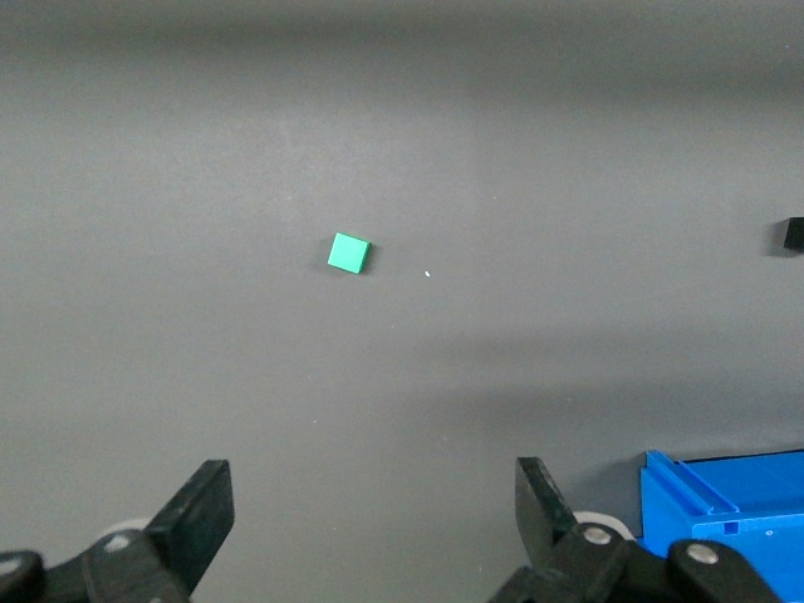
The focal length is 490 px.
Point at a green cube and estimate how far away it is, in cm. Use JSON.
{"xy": [347, 256], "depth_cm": 53.4}
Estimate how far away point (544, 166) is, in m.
0.547
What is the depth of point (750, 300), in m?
0.567
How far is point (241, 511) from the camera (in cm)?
61.0
